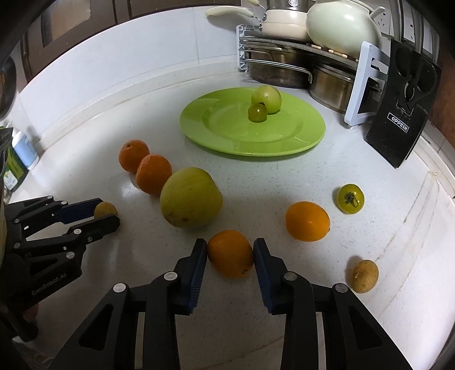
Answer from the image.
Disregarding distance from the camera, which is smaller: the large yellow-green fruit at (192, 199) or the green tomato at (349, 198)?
green tomato
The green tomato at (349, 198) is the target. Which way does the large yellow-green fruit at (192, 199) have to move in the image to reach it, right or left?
right
